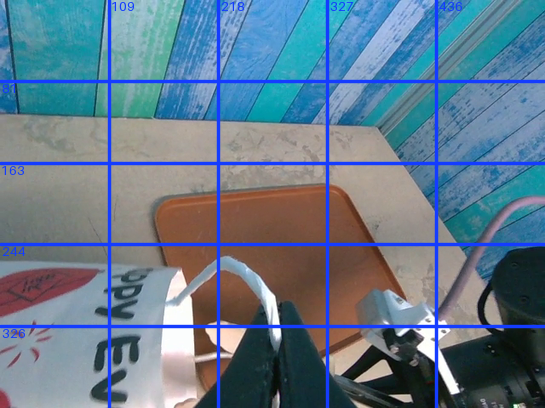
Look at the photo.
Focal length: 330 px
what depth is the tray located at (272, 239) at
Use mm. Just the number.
519
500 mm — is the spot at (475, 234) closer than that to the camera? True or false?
False
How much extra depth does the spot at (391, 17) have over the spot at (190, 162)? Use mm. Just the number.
90
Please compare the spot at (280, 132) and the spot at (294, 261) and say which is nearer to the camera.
spot at (294, 261)
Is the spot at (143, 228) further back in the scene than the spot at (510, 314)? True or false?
True
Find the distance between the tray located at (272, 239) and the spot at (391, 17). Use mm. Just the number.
476
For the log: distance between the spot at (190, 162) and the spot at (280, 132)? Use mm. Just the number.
230
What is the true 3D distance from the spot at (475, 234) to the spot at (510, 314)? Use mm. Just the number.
679
